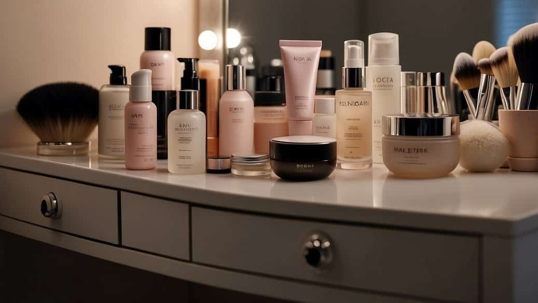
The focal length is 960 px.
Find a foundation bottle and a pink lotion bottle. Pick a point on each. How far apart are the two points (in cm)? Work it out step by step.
Foundation bottle: pixel (353, 112), depth ≈ 117.9 cm
Pink lotion bottle: pixel (141, 124), depth ≈ 117.4 cm
Gap across the image ≈ 26.0 cm
Depth gap = 117.9 - 117.4 = 0.5 cm
Distance = √(gap across the image² + depth gap²) = √(26.0² + 0.5²) = 26.0 cm
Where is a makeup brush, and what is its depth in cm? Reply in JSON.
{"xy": [537, 61], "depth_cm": 116.9}
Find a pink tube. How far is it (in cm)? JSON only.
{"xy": [300, 82], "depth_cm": 122.5}
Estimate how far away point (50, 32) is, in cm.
137.9
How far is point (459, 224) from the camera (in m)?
0.92
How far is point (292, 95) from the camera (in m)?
1.22
